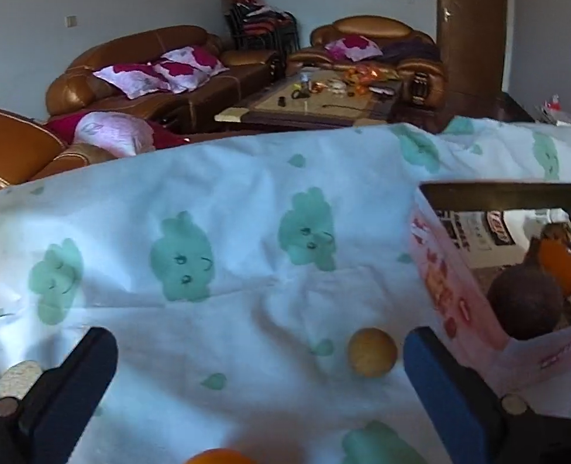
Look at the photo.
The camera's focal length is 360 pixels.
Query: Estimate the distance that separates the spot at (114,79) and the spot at (179,334). (in cm) Leave out the unit.
Result: 231.6
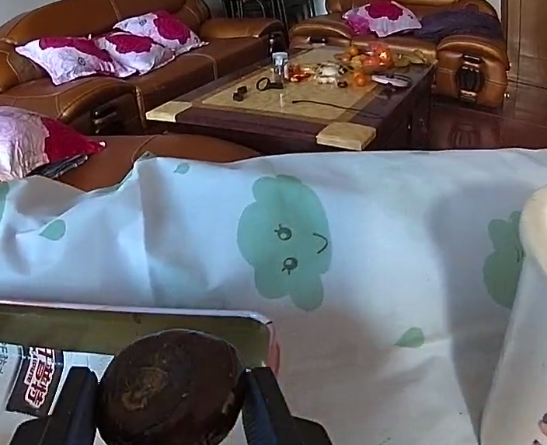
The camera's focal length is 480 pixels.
Query: Estimate the distance that separates the spot at (419,231) and the spot at (20,138). (in cm) Leave out the unit.
Result: 125.5
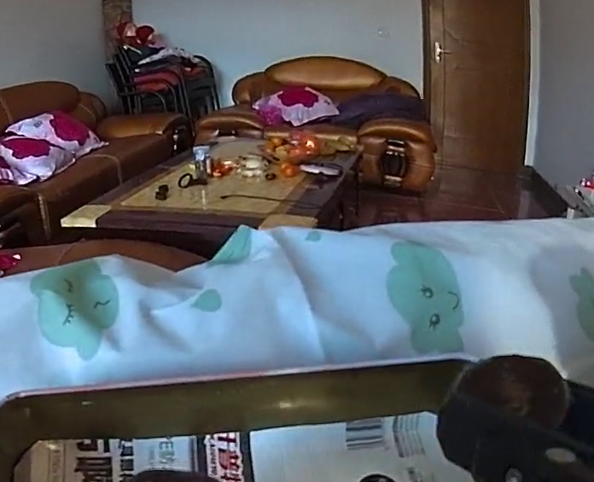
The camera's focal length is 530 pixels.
Query: Estimate the distance that separates the spot at (263,66) and the spot at (230,63). (in cm) Leave out the unit.
Result: 26.9
